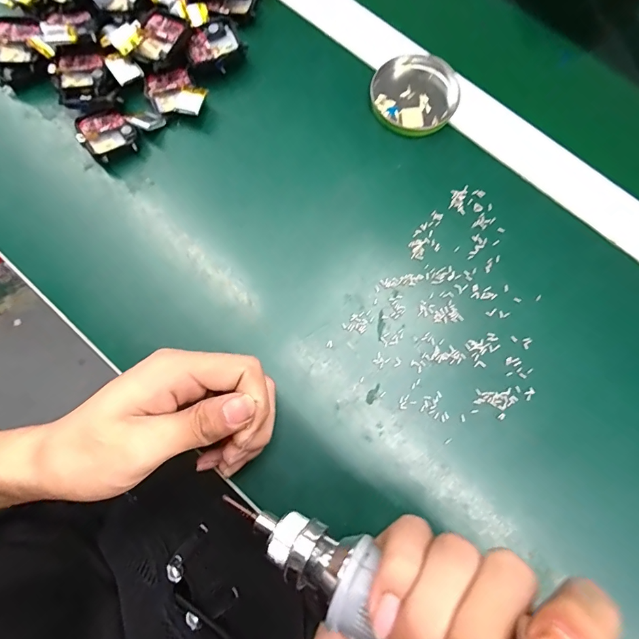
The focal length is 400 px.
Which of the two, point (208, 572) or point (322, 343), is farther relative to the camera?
point (208, 572)

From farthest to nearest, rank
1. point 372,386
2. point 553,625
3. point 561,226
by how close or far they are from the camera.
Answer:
point 561,226, point 372,386, point 553,625

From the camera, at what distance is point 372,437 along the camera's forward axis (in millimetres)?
259

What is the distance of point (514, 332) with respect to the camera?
10.77 inches

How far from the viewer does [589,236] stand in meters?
0.29

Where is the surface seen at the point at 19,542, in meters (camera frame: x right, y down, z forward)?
(-0.260, 0.194, 0.350)

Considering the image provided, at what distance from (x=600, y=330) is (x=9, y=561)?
493mm

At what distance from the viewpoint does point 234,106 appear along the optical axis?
31.7 centimetres

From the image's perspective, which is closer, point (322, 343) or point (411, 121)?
point (322, 343)

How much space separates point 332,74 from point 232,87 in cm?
7.9

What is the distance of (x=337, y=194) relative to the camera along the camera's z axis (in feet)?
0.99

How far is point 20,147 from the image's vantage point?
0.31 m

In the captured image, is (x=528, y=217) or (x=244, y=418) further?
(x=528, y=217)

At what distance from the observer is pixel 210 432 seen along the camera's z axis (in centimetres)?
19.6

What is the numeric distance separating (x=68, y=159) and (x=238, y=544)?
32.0cm

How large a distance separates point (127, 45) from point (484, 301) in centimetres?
31.2

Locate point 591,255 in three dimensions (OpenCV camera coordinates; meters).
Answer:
(0.196, -0.046, 0.291)

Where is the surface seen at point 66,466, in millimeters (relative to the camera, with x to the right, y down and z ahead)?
(-116, 67, 185)

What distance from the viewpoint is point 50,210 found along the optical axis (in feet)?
0.96

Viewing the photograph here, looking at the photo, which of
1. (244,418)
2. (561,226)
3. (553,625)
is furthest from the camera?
(561,226)

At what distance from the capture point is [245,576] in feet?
1.00

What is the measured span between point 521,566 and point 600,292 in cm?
22.6

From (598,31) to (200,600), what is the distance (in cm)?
88.0
